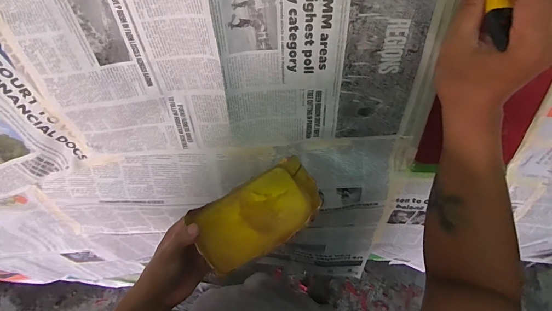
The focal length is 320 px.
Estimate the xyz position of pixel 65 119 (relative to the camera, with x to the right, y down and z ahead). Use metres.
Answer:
(-0.304, -0.053, 0.463)

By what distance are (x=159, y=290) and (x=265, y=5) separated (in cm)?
38.5

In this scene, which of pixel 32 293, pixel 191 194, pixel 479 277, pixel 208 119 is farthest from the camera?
pixel 32 293

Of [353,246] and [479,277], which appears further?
[353,246]

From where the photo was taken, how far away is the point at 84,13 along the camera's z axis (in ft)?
1.227

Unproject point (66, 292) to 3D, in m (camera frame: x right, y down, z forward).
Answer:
(-0.958, 0.625, 1.460)

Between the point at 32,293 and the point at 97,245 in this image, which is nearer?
the point at 97,245

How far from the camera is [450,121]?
32.7cm

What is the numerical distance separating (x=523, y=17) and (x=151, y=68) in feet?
1.295

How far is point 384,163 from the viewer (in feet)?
1.811

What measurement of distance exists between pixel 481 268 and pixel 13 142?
0.657m

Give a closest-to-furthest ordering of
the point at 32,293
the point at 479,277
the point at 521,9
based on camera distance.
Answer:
the point at 521,9
the point at 479,277
the point at 32,293

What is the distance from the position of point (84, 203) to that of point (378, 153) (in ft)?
1.746

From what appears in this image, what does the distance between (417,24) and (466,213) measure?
8.88 inches

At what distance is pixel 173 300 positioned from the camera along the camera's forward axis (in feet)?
1.466

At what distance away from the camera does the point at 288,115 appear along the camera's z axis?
1.550 feet

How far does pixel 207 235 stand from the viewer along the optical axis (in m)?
0.475

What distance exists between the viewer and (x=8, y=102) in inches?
17.24

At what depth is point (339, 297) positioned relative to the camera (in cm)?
145.8

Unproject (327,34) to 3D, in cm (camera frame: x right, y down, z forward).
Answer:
(6.3, -14.8, 39.1)

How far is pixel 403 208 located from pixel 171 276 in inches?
16.82

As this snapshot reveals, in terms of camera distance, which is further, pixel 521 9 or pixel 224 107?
pixel 224 107

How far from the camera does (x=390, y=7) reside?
0.370m
